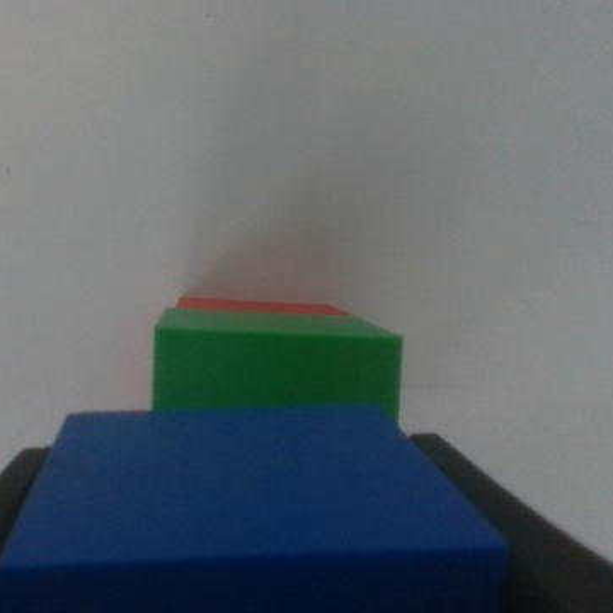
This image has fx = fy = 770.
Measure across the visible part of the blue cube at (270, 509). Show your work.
True size: about 5.5 cm
Edges: (22, 509), (474, 509)
Size in the image = 474 - 22 = 452 px
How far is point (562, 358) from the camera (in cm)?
26.5
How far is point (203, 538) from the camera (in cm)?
10.1
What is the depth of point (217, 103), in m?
0.26
